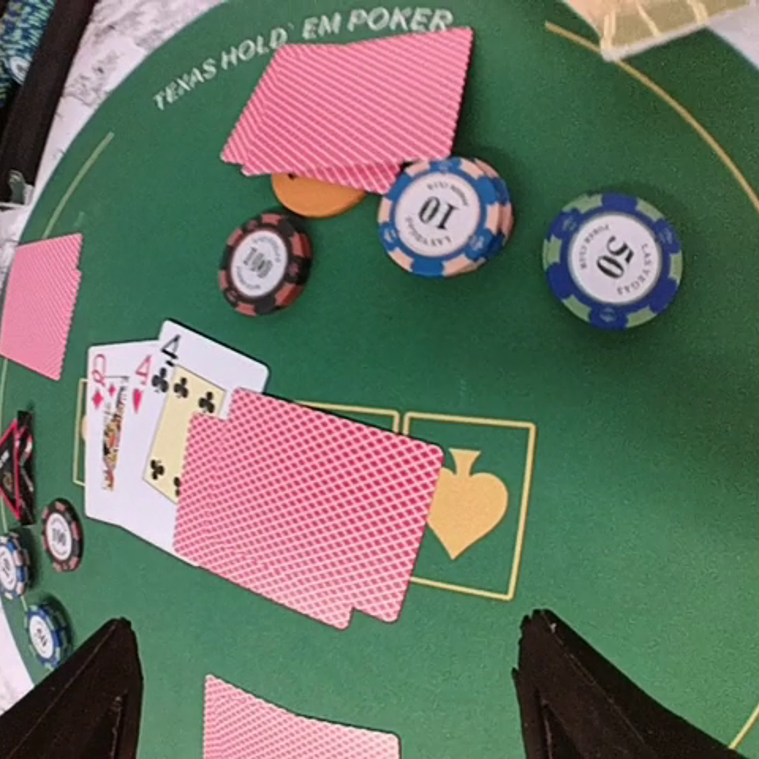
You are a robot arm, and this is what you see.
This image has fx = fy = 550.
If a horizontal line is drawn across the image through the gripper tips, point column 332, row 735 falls below it.
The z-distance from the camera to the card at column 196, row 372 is 22.5 centimeters.
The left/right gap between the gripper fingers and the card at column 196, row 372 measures 5.4 centimeters left.
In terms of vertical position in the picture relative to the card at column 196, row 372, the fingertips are further down.
